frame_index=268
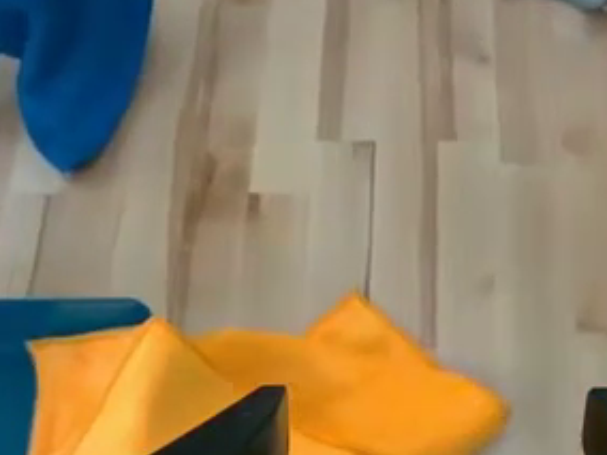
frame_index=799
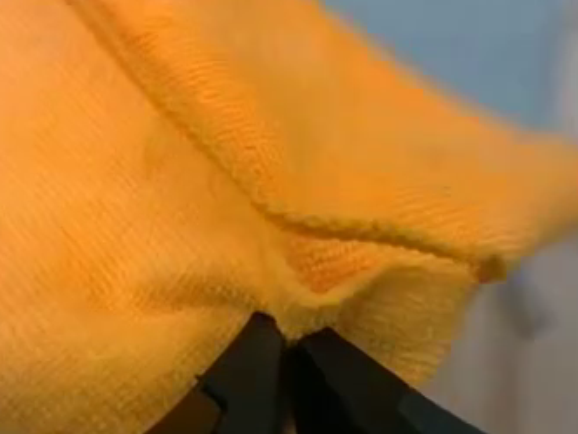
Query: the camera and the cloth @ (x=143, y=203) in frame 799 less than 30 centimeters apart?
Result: yes
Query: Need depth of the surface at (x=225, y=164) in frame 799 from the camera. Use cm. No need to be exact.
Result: 13 centimeters
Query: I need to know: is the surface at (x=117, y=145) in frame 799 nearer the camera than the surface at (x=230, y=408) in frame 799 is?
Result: no
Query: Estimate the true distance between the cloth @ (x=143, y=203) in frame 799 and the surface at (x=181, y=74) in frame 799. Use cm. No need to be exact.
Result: 3 centimeters
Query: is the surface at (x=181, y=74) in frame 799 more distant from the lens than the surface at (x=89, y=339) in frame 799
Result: yes
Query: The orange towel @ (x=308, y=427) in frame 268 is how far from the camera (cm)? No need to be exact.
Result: 39 centimeters
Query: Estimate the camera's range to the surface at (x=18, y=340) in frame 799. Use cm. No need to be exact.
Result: 10 centimeters
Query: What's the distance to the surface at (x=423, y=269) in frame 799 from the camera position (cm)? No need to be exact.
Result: 12 centimeters
